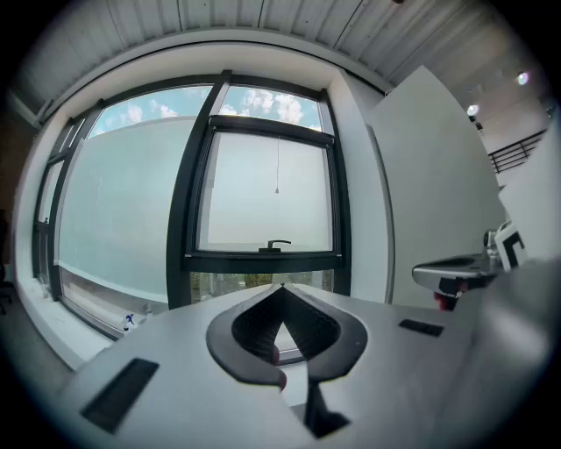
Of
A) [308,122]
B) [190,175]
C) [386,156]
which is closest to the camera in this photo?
[386,156]

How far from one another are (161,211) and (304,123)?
1.189 meters

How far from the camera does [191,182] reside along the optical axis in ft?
1.905

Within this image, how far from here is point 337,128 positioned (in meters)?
0.846

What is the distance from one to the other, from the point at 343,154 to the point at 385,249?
67.4 cm

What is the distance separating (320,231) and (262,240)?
36.8 cm

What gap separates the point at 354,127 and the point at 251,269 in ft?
3.431

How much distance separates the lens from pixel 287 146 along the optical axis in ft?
2.765

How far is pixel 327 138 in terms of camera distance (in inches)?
32.12

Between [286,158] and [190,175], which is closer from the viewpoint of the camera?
[190,175]

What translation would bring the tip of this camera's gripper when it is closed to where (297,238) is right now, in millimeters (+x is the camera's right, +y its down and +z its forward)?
(95, 41, 668)

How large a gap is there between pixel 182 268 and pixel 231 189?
0.488 m

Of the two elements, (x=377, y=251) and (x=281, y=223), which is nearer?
(x=377, y=251)

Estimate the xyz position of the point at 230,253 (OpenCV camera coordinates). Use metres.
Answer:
(-0.242, 0.148, 0.621)

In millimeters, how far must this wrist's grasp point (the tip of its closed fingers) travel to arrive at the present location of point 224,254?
577

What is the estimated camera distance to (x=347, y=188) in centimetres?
77.6

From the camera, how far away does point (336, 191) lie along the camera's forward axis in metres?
0.788

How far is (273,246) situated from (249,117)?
0.810 m

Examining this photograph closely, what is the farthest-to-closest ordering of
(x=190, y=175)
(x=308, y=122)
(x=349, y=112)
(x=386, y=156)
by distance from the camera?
(x=308, y=122) > (x=349, y=112) > (x=190, y=175) > (x=386, y=156)

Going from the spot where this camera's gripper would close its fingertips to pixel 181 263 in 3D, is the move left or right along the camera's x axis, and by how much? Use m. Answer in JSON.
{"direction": "left", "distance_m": 0.471}

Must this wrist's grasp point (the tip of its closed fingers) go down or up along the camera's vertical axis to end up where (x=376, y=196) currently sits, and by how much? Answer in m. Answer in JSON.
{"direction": "up", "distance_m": 0.182}

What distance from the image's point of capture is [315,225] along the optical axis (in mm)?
817

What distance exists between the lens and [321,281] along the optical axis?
817mm

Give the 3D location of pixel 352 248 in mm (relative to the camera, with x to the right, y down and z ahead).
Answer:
(429, 151, 718)

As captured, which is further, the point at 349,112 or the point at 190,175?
the point at 349,112

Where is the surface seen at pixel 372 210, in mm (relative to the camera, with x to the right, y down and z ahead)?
(463, -61, 581)

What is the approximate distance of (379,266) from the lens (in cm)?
51.9
